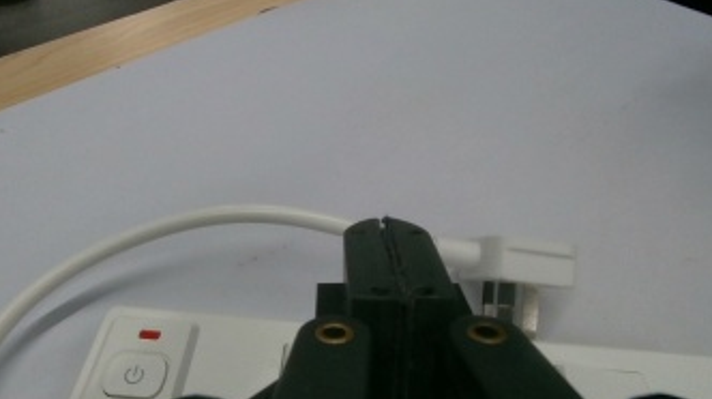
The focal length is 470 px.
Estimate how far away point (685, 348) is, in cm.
18.6
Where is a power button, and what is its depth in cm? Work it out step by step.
Pixel: (136, 370)
Opposite edges: (104, 375), (166, 375)
Size in pixels = 166 - 104 = 62 px
Actual size: about 1.9 cm
Distance from the camera = focal length * actual size / size in pixels = 470 * 1.9 / 62 = 14.4 cm
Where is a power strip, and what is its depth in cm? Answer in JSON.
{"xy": [166, 355], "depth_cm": 14.5}
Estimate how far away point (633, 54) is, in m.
0.332
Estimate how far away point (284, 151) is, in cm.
24.7
